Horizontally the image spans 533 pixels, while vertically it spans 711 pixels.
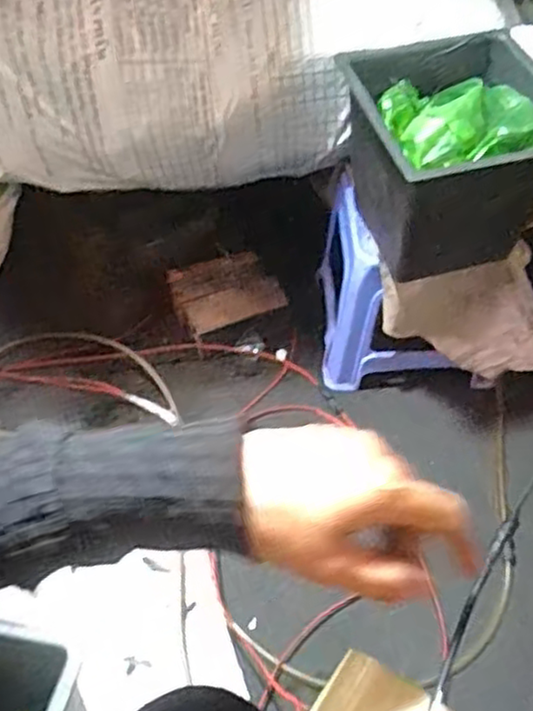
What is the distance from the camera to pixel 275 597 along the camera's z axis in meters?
0.904

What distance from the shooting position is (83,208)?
1265 millimetres

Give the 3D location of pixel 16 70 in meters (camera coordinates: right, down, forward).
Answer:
(-0.310, -0.354, 0.893)

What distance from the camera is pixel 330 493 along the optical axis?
29.8cm

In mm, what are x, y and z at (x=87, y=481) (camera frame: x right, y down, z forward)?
(-75, 53, 295)

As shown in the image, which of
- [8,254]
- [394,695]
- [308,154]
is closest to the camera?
[394,695]

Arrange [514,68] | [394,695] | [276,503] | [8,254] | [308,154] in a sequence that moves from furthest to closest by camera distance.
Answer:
[8,254] > [308,154] > [514,68] > [394,695] > [276,503]

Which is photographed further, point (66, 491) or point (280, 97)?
point (280, 97)

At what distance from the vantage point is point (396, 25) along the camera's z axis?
91.6cm

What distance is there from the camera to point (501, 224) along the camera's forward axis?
892 millimetres

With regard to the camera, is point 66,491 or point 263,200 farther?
point 263,200

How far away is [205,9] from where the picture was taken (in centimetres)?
88.8

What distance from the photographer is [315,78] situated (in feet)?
2.980

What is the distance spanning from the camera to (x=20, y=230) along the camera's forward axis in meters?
1.220

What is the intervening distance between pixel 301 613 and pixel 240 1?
2.557ft

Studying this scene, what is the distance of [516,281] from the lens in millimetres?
972

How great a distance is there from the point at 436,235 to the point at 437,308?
0.149 m

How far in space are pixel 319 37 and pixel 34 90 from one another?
1.223 ft

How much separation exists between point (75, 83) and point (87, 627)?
2.355 ft

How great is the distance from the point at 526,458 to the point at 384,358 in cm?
29.6

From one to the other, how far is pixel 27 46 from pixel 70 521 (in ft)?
2.530

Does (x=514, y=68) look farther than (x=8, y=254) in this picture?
No

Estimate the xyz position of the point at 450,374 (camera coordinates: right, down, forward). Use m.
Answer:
(0.300, 0.031, 1.119)
